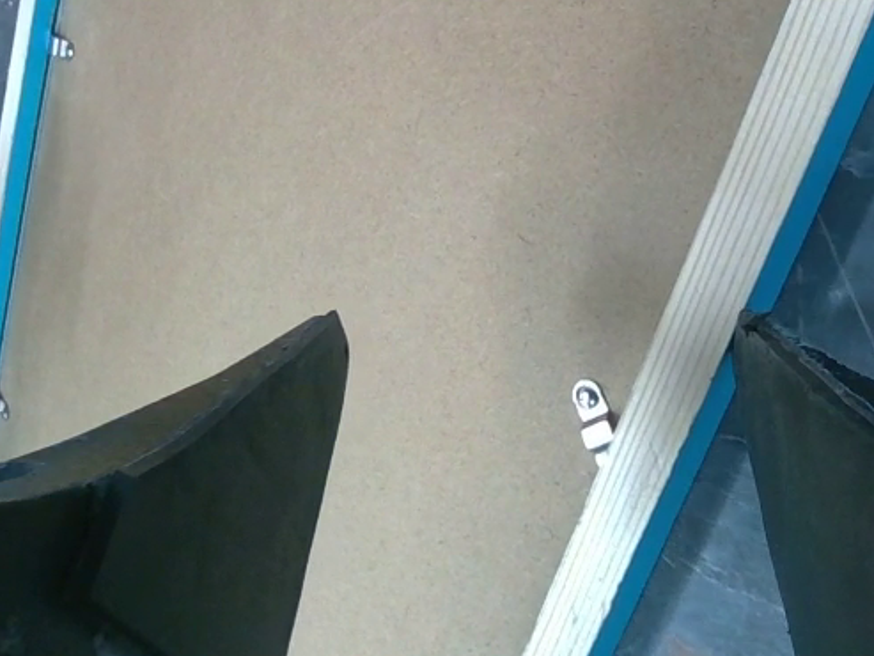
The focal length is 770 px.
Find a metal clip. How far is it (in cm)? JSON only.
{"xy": [596, 421], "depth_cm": 18.6}
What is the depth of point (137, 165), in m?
0.305
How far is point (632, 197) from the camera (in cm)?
18.1
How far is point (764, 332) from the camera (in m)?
0.129
